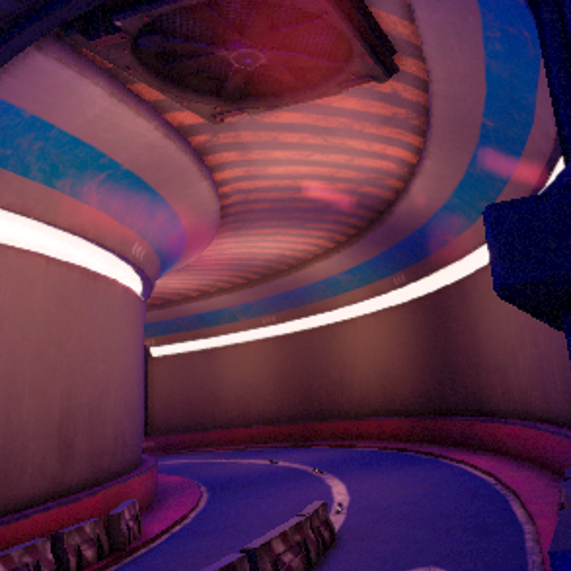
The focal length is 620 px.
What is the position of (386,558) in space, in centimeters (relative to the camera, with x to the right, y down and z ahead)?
(217, 537, 1344)

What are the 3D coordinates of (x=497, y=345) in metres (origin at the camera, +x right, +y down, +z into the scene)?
(8.97, 2.50, 25.71)

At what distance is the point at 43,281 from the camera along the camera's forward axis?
18744 millimetres

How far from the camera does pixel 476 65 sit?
14.0 m

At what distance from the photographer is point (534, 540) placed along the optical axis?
504 inches

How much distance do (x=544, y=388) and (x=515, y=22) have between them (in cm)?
1383

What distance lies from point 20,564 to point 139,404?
11.9 metres

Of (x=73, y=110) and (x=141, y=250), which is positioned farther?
(x=141, y=250)

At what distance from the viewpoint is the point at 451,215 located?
87.4 feet

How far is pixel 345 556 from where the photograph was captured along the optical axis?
14.1 metres

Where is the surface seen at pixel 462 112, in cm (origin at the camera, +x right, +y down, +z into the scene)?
(517, -507, 1712)

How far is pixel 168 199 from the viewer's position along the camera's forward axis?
2336 centimetres

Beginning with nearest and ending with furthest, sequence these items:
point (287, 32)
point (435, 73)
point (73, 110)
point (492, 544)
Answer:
point (492, 544), point (287, 32), point (435, 73), point (73, 110)

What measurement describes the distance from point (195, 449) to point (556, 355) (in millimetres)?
38891

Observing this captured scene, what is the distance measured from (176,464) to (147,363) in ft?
55.2

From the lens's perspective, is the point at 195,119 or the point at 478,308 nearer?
the point at 195,119

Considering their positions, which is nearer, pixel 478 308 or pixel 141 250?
pixel 141 250

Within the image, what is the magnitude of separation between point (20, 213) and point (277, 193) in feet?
42.6

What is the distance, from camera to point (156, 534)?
63.4 ft

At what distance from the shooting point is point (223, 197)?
89.8 feet

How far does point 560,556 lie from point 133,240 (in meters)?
18.3

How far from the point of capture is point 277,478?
95.0ft

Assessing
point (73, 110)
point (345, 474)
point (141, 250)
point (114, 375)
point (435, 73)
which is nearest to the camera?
point (435, 73)
